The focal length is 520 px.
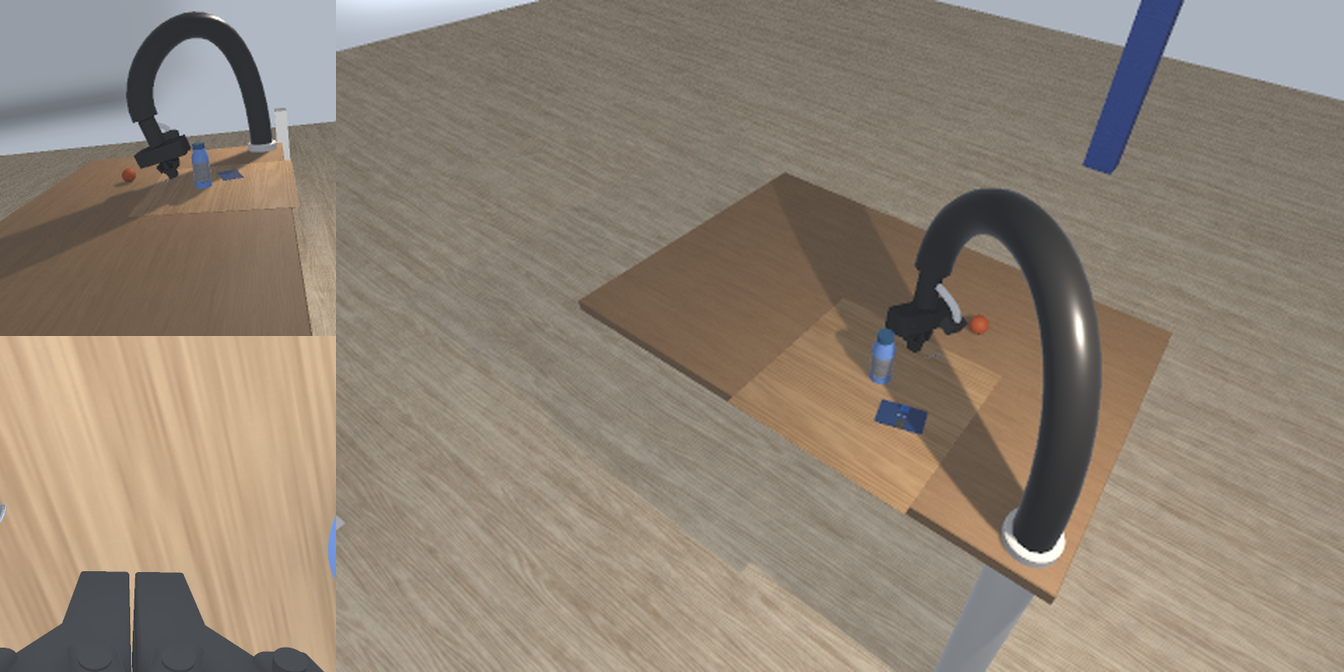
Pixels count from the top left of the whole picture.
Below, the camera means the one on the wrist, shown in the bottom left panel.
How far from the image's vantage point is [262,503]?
12.7 centimetres

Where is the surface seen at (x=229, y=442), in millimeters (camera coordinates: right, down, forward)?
(14, -14, 119)

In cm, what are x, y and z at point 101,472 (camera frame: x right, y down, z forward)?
(-1.4, -0.7, 11.1)

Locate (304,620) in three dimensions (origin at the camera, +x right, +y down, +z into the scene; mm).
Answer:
(37, 31, 143)

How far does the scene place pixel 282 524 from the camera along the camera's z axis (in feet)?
0.430

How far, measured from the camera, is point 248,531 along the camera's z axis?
5.05 inches

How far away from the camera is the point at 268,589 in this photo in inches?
5.35

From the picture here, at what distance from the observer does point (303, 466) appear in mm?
128

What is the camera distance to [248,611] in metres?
0.136

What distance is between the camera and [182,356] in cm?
10.9

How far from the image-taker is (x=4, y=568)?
4.32 inches

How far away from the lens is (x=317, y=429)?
126mm
